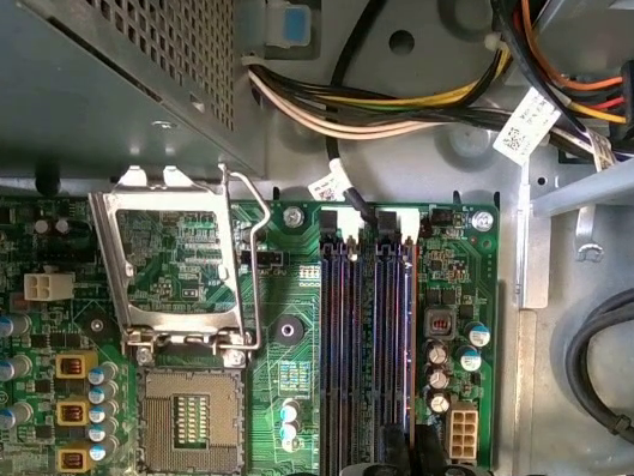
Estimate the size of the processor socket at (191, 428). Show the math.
Physical size: about 4.1 cm
Edges: (191, 371), (191, 473)
Size in pixels = 473 - 371 = 102 px
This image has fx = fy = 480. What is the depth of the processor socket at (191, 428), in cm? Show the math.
Depth = focal length * physical size / size in pixels = 480 * 4.1 / 102 = 19.3 cm
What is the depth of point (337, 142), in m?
0.188
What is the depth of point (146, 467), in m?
0.186
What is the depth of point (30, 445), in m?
0.187
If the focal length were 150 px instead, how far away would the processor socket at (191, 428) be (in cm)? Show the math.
Depth = focal length * physical size / size in pixels = 150 * 4.1 / 102 = 6.0 cm
